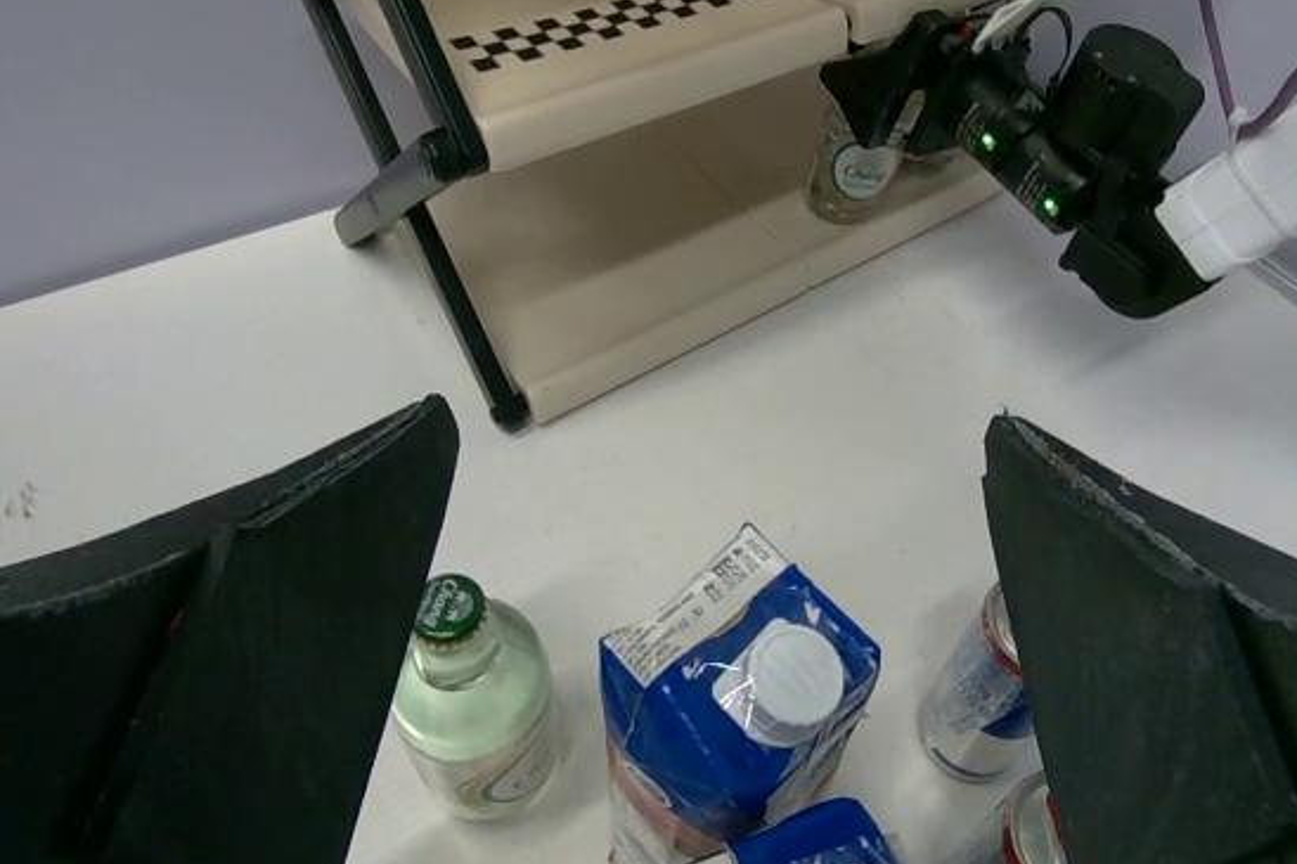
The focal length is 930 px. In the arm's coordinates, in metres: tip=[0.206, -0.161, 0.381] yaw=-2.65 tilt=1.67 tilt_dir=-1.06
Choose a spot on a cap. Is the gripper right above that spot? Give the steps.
Cap: at (450, 616)
Spot straight below the gripper: (672, 797)
Gap right in the image ~ -0.084 m
Gap up in the image ~ 0.066 m
Image right, in the arm's axes = (cos(yaw), sin(yaw)) = (cos(-2.65), sin(-2.65)) = (-0.882, -0.472)
Image up, in the arm's axes = (-sin(yaw), cos(yaw)) = (0.472, -0.882)
Move = gap right * image right + gap up * image up = -0.084 * (-0.882, -0.472) + 0.066 * (0.472, -0.882) = (0.105, -0.019) m
Target = tip + move = (0.206, -0.161) + (0.105, -0.019) = (0.311, -0.180) m
Length of the move = sqrt(0.105**2 + (-0.019)**2) = 0.107 m
Lined up (within 0.02 m)? 0.107 >= 0.02, so no
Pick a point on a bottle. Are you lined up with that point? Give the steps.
Bottle: at (476, 680)
Spot straight below the gripper: (672, 797)
Gap right in the image ~ -0.076 m
Gap up in the image ~ 0.058 m
Image right, in the arm's axes = (cos(yaw), sin(yaw)) = (cos(-2.65), sin(-2.65)) = (-0.882, -0.472)
Image up, in the arm's axes = (-sin(yaw), cos(yaw)) = (0.472, -0.882)
Move = gap right * image right + gap up * image up = -0.076 * (-0.882, -0.472) + 0.058 * (0.472, -0.882) = (0.094, -0.015) m
Target = tip + move = (0.206, -0.161) + (0.094, -0.015) = (0.300, -0.176) m
Length of the move = sqrt(0.094**2 + (-0.015)**2) = 0.095 m
Lined up (within 0.02 m)? 0.095 >= 0.02, so no
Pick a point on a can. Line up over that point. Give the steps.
Can: at (976, 711)
Spot straight below the gripper: (672, 797)
Gap right in the image ~ 0.138 m
Gap up in the image ~ 0.082 m
Image right, in the arm's axes = (cos(yaw), sin(yaw)) = (cos(-2.65), sin(-2.65)) = (-0.882, -0.472)
Image up, in the arm's axes = (-sin(yaw), cos(yaw)) = (0.472, -0.882)
Move = gap right * image right + gap up * image up = 0.138 * (-0.882, -0.472) + 0.082 * (0.472, -0.882) = (-0.083, -0.137) m
Target = tip + move = (0.206, -0.161) + (-0.083, -0.137) = (0.123, -0.298) m
Length of the move = sqrt((-0.083)**2 + (-0.137)**2) = 0.160 m
Lined up before the move (within 0.02 m)? 0.160 >= 0.02, so no
